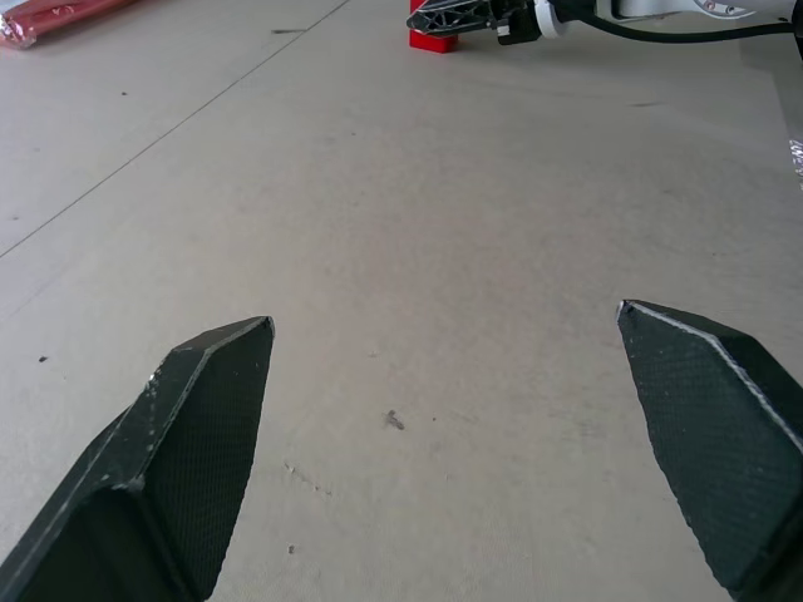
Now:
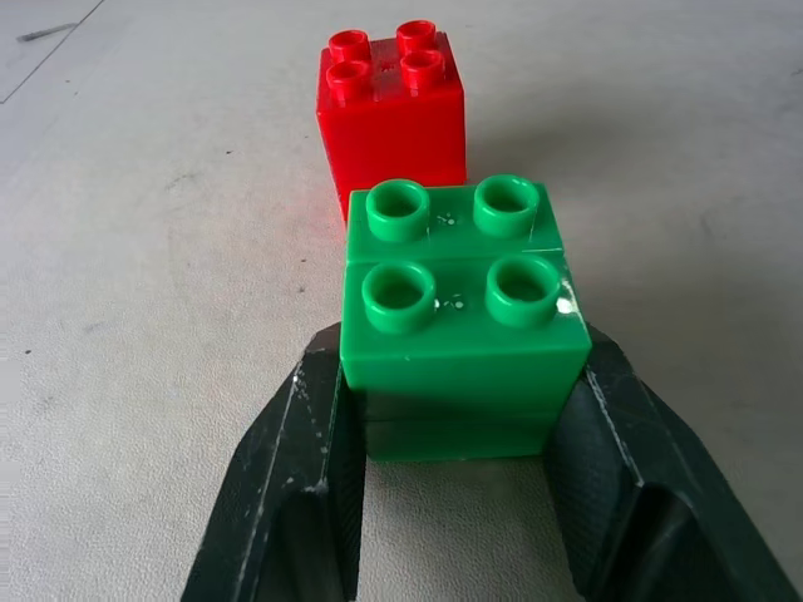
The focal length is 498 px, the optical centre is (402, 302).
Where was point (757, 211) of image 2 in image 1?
[553, 257]
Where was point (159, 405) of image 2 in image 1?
[277, 240]
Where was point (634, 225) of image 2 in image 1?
[496, 243]
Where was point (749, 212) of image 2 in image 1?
[550, 256]
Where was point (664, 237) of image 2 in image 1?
[504, 252]
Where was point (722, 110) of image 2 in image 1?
[586, 211]
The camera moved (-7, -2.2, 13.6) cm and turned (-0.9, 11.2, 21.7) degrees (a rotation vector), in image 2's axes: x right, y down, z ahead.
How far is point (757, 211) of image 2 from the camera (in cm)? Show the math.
Same point in image 1: (553, 257)
Lens distortion: small
Corrected for the turn = (553, 257) rotated by (0.9, -11.2, -21.7) degrees = (426, 218)
Disparity in x = 426 − 757 = -331 px
Pixels from centre = 426 − 402 = 24 px
Depth = (focal length × move right − pixels from centre × move ahead) / disparity = (498 × (-7) − 24 × 13.6) / (-331) = (-3486 − 326.4) / (-331) = -3812.4 / (-331) = 11.5 cm
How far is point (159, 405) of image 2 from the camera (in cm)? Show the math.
Same point in image 1: (277, 240)
Lens distortion: small
Corrected for the turn = (277, 240) rotated by (0.9, -11.2, -21.7) degrees = (152, 301)
Disparity in y = 301 − 405 = -104 px
Pixels from centre = 301 − 302 = -1 px
Depth = (focal length × move down − pixels from centre × move ahead) / disparity = (498 × (-2.2) − (-1) × 13.6) / (-104) = (-1095.6 − (-13.6)) / (-104) = -1082 / (-104) = 10.4 cm
